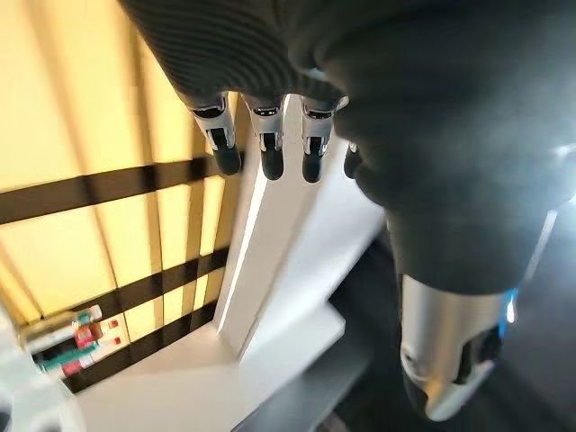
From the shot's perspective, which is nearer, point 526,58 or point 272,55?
point 526,58

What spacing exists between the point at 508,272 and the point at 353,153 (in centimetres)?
7.5

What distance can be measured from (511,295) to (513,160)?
1.36 inches

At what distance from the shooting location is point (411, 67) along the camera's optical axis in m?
0.049

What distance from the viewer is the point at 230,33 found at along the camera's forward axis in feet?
0.228

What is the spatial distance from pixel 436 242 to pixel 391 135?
0.025 meters

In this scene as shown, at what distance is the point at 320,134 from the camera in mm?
157

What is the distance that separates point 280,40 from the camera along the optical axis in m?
0.070

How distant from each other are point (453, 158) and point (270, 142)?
125 mm

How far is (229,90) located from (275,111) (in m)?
0.050

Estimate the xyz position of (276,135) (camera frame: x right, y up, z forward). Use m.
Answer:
(-0.010, 0.055, 0.160)

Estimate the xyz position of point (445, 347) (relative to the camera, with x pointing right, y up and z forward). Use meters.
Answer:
(0.040, -0.031, 0.076)

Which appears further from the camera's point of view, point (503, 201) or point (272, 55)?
point (272, 55)

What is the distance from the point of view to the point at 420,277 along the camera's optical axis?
69mm

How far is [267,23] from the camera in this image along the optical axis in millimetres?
66

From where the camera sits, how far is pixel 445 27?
0.047 metres

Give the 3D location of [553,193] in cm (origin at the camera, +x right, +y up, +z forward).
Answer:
(4.9, 0.7, 5.3)

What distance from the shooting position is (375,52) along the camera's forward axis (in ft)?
0.170

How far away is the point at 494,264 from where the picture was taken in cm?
6.0

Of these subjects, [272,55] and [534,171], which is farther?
[272,55]

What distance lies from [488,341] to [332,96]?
0.086 meters
